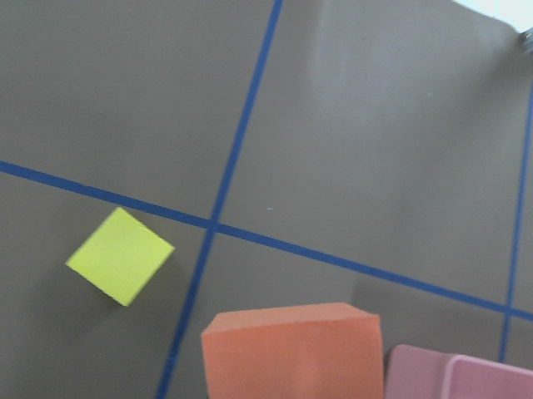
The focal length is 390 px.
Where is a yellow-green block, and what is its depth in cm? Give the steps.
Pixel: (122, 253)
Endpoints: (96, 285), (144, 226)
Apparent size = √((144 − 96)² + (285 − 226)²) = 76 px
True size ≈ 6.0 cm
Distance = focal length × true size ÷ apparent size = 390 × 6.0 ÷ 76 = 30.8 cm
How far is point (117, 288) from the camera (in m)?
0.32
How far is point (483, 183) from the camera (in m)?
0.52
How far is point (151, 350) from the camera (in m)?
0.38
